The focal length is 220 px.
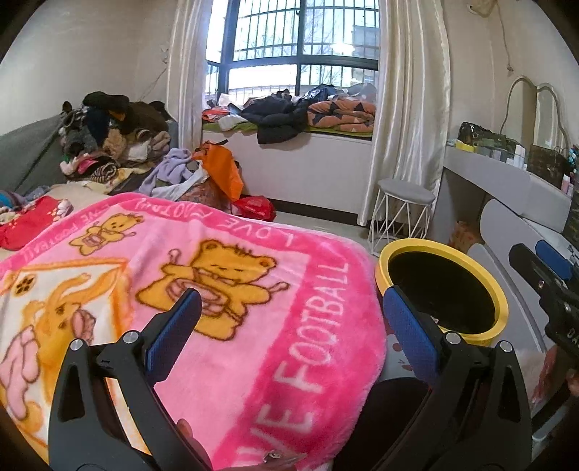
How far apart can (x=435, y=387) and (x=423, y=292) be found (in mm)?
470

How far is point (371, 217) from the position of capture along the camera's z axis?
1.35m

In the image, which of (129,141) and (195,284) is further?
(129,141)

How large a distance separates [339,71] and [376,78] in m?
0.38

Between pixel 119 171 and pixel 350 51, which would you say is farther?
pixel 350 51

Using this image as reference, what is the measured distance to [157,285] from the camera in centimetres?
28.8

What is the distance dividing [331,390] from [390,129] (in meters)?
1.38

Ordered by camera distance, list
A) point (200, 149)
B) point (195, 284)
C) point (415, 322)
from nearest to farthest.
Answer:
point (415, 322) → point (195, 284) → point (200, 149)

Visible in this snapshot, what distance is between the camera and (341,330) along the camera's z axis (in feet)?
0.84

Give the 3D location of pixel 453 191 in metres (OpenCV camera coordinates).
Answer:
(1.125, -0.265, 1.207)

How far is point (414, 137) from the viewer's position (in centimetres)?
115.6

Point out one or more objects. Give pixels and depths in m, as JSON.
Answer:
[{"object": "pink blanket", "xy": [253, 290], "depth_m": 0.313}]

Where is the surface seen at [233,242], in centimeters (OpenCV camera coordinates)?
(-10.6, 2.2, 41.3)

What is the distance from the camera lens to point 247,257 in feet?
1.29

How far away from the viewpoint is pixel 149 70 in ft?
4.86

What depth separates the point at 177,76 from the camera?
4.457ft

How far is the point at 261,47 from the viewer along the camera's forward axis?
1.87 meters

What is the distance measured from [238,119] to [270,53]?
3.626ft
